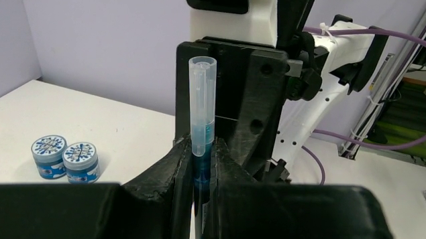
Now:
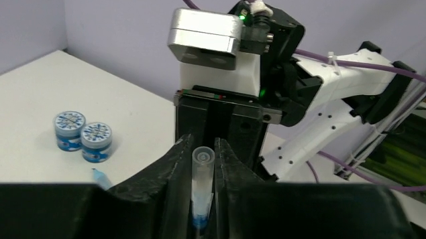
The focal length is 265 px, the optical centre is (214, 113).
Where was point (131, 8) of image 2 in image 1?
[100, 22]
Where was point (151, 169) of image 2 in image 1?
on the gripper
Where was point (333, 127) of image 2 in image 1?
[327, 99]
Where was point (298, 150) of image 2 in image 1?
[299, 129]
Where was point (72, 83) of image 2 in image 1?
[50, 109]
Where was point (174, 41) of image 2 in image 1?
moved
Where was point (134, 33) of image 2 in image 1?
[107, 47]
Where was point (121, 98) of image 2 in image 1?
[104, 117]
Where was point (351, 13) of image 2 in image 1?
out of view
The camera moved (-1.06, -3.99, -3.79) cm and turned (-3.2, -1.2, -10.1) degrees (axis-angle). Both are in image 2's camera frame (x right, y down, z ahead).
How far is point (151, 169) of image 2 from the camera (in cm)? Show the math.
In image 1: it moves with the camera, so can't triangulate
Depth by eye ≈ 9.6 cm
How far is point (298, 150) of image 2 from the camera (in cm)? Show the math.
In image 1: (299, 129)
Lens distortion: small
Corrected for the turn = (299, 129) rotated by (3.2, 1.2, 10.1) degrees = (302, 130)
Parallax in y = 130 - 150 = -20 px
Pixels from centre = 130 - 113 = 17 px
Depth = (focal length * move down - pixels from centre * move ahead) / parallax = (265 * (-3.99) - 17 * (-3.79)) / (-20) = (-1057.35 - (-64.43)) / (-20) = -992.92 / (-20) = 49.6 cm
